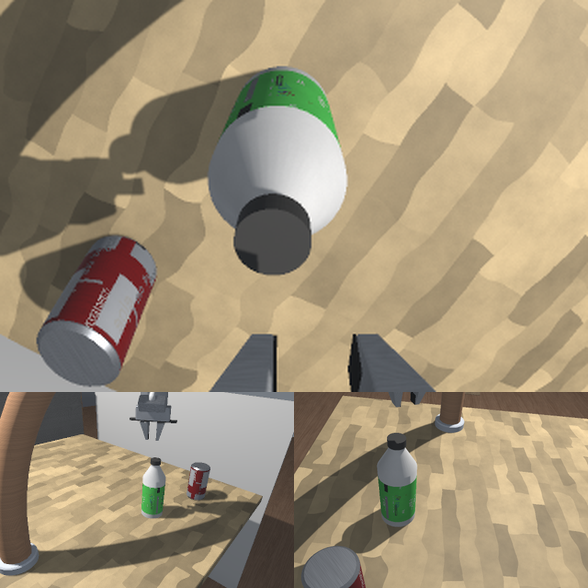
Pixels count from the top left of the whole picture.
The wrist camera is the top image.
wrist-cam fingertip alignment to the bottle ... Left by 1.1cm, up by 1.9cm
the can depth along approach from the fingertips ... 13.8cm
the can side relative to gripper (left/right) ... Left
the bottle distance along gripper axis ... 8.5cm
